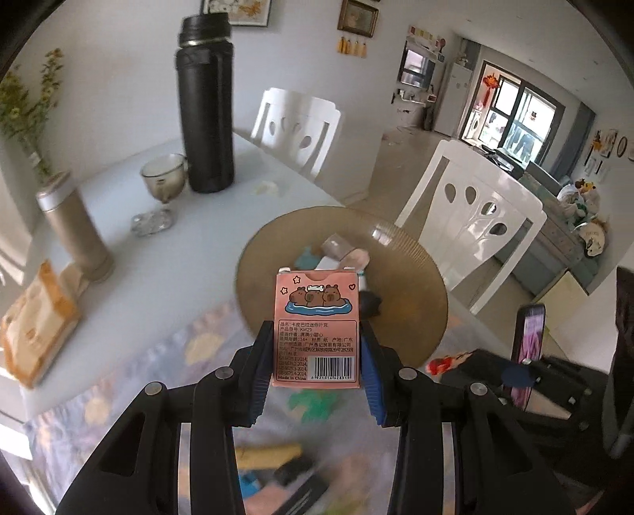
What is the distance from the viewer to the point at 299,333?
0.107 metres

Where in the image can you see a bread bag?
[34,325]

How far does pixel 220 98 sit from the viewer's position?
1.075 ft

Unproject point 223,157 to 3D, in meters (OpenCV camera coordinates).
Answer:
(-0.181, -0.211, 0.423)

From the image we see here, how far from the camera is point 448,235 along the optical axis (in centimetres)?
62.3

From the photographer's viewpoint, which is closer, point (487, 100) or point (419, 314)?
point (419, 314)

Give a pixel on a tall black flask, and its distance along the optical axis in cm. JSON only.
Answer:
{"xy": [206, 107], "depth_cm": 33.0}

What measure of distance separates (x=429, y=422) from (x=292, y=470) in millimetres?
202

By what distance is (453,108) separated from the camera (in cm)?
362.2

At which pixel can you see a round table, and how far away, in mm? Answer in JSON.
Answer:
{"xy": [167, 237], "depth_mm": 384}

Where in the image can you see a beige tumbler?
(75, 226)

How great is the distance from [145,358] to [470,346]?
1.533 feet

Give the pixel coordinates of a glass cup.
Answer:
[163,180]

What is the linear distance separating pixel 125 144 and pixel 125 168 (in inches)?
4.47

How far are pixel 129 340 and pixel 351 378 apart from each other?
315mm

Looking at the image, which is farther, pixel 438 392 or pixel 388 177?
pixel 388 177

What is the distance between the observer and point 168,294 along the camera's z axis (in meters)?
0.312

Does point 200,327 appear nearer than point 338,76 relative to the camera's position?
Yes

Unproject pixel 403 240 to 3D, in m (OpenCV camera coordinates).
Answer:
(0.132, -0.037, 0.349)

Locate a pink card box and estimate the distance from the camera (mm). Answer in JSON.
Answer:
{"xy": [317, 329], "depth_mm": 107}

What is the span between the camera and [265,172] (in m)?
0.561

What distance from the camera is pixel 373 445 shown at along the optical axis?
0.712 ft

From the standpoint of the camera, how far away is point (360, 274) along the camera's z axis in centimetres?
34.6
